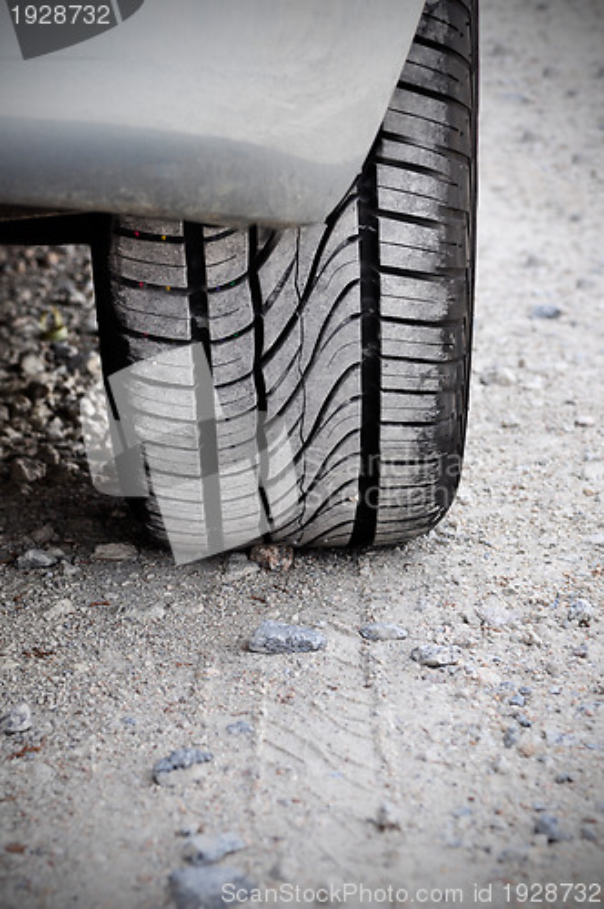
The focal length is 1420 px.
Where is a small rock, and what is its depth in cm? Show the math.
Position in the image: (286, 639)
Opposite edges: (251, 637), (324, 640)
Size in pixels = sqrt((324 - 251)**2 + (640 - 637)**2) = 73 px
Physical size ~ 4.2 cm
Distance = focal length * physical size / size in pixels = 1420 * 4.2 / 73 = 81.7 cm
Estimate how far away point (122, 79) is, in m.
0.67
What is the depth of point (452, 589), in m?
0.88
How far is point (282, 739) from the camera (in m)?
0.75
